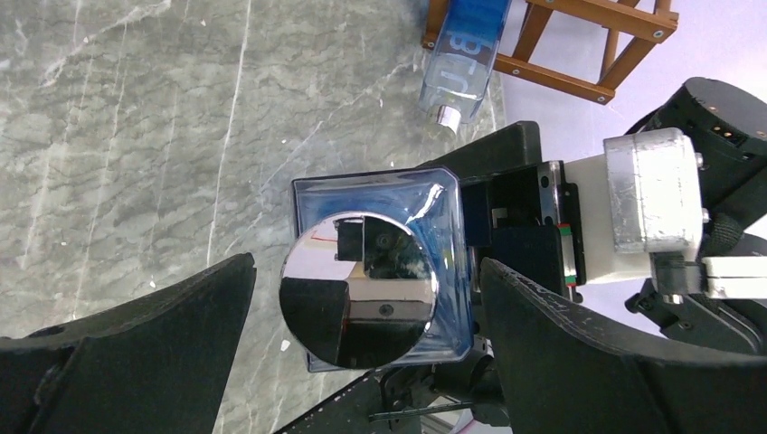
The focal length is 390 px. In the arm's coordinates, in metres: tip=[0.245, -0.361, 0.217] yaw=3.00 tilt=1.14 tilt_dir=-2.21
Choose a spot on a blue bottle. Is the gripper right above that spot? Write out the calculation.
Blue bottle: at (459, 70)
Going straight down, the gripper lands at: (182, 248)
Gap right in the image: about 0.212 m
Gap up in the image: about 0.171 m
Image right, in the arm's axes = (cos(yaw), sin(yaw)) = (cos(3.00), sin(3.00)) = (-0.990, 0.141)
Image up, in the arm's axes = (-sin(yaw), cos(yaw)) = (-0.141, -0.990)
Move = gap right * image right + gap up * image up = 0.212 * (-0.990, 0.141) + 0.171 * (-0.141, -0.990) = (-0.234, -0.139) m
Goal = tip + move = (0.245, -0.361) + (-0.234, -0.139) = (0.011, -0.500) m
Distance to move = sqrt((-0.234)^2 + (-0.139)^2) = 0.272 m
Lined up (within 0.02 m)? 0.272 >= 0.02, so no
